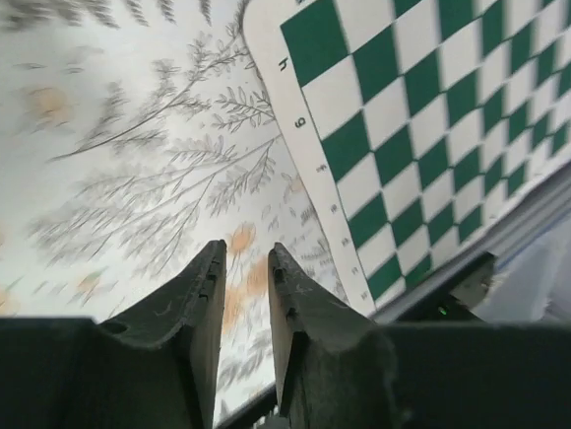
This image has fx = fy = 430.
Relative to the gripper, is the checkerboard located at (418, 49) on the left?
no
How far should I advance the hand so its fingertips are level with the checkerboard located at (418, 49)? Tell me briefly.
Roughly 167 millimeters ahead of the tips.
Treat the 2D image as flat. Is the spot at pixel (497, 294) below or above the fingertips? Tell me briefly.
The spot at pixel (497, 294) appears below the fingertips in the 2D image.
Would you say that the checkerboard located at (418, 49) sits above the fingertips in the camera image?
Yes.
